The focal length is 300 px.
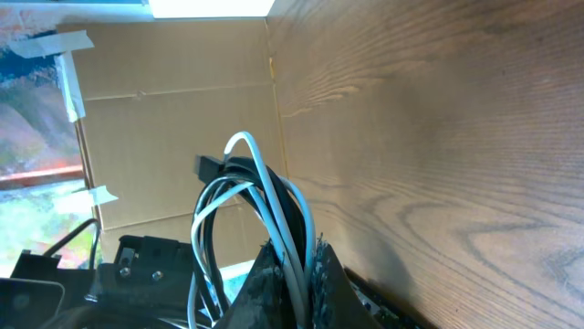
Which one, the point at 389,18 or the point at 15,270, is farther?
the point at 389,18

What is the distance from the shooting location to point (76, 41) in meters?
0.844

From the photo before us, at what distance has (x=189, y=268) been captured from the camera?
21.9 cm

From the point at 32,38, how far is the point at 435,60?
102.9cm

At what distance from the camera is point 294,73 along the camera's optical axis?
0.817m

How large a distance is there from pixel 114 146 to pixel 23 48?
0.348 meters

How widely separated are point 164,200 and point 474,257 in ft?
2.745

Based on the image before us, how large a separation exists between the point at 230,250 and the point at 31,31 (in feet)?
2.808

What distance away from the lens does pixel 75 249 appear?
0.862 m

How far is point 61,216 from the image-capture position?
848mm

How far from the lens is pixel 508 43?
0.899 ft

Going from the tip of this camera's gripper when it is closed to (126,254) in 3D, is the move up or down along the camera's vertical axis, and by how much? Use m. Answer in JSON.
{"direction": "down", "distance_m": 0.033}

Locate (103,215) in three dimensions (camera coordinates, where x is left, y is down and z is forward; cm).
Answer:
(55.4, 15.6, 87.7)

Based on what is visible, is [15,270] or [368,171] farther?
[368,171]

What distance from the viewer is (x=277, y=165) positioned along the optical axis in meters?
1.022

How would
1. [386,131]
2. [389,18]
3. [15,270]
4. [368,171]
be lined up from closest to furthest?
[15,270], [389,18], [386,131], [368,171]

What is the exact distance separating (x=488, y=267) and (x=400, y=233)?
152 mm

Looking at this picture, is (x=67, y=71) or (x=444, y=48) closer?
(x=444, y=48)

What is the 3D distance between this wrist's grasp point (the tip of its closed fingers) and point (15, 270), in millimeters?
207

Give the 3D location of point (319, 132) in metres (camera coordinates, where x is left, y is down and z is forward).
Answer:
(-0.074, -0.072, 0.718)

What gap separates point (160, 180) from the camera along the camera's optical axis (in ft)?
3.002

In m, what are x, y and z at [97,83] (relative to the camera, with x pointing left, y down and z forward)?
(0.563, -0.232, 0.861)

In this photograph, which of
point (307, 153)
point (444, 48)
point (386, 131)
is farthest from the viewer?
point (307, 153)

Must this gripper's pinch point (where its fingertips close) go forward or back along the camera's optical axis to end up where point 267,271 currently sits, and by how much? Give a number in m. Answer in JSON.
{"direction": "back", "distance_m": 0.022}

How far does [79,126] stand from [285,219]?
38.61 inches

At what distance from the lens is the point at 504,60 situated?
0.280 m

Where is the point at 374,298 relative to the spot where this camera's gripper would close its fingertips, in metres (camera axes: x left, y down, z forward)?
(-0.161, 0.220, 0.458)
